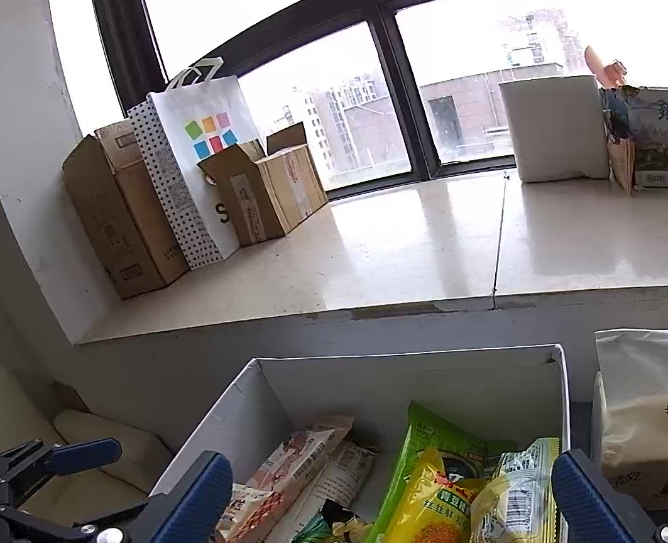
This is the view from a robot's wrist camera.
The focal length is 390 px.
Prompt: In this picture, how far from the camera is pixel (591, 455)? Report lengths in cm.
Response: roughly 24 cm

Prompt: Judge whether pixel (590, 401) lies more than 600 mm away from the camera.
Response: no

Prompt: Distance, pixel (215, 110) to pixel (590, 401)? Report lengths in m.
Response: roughly 0.91 m

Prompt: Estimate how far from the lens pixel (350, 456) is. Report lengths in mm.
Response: roughly 324 mm

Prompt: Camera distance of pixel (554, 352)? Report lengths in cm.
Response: roughly 24 cm

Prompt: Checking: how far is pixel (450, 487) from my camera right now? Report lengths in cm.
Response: roughly 22 cm

